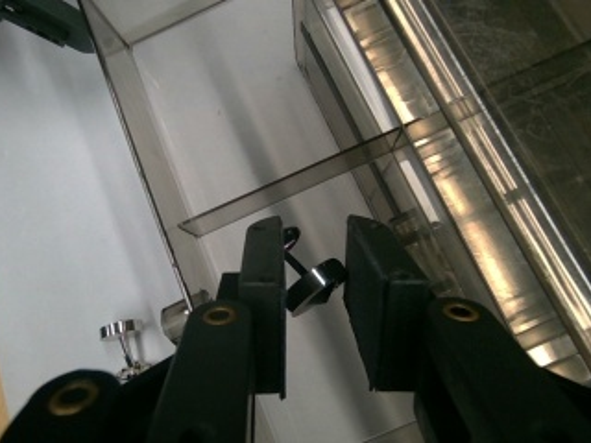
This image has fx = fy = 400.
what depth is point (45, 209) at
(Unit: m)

Approx. 0.197 m

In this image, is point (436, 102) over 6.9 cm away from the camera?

Yes

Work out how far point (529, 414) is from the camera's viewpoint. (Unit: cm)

Approx. 5.0 cm

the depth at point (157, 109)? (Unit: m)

Approx. 0.205 m

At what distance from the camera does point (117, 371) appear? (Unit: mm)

Approx. 181 mm

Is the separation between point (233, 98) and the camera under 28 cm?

Yes

